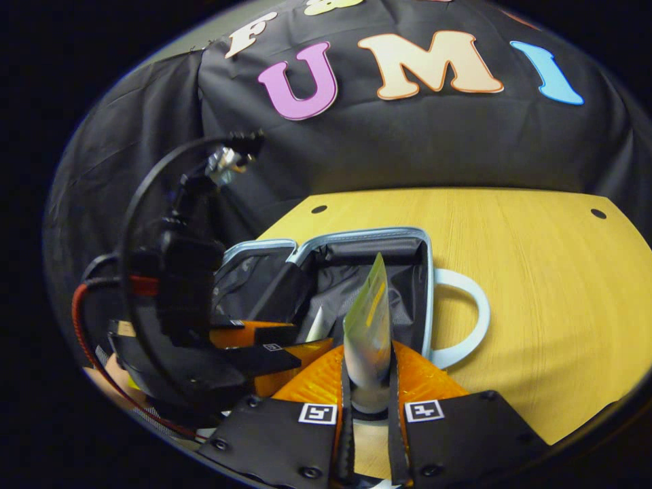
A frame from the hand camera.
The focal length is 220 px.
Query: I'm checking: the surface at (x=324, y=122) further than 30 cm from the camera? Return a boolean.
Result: True
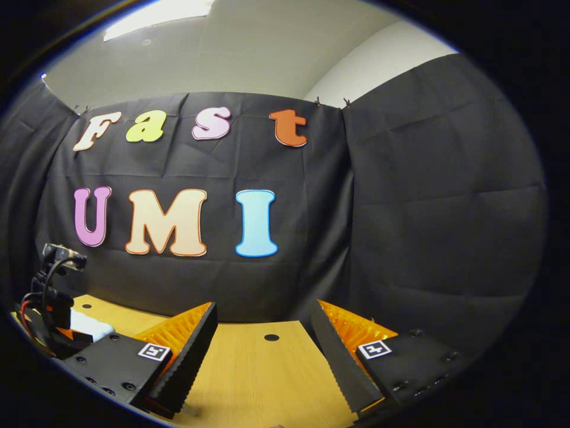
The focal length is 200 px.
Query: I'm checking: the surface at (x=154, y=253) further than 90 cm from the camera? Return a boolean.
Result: False
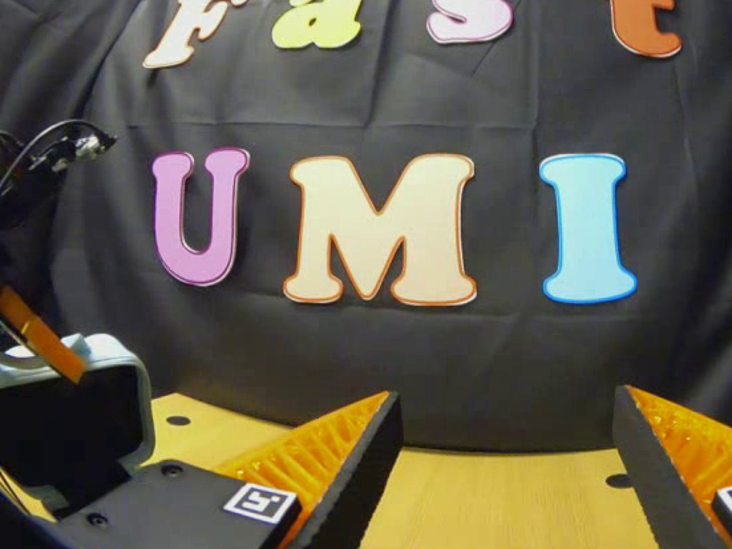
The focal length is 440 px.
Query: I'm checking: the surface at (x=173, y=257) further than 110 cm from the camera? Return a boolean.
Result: False
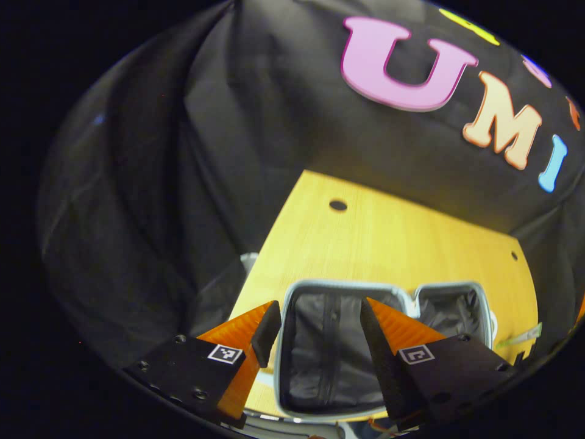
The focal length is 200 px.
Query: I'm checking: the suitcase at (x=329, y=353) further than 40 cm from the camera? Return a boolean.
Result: False
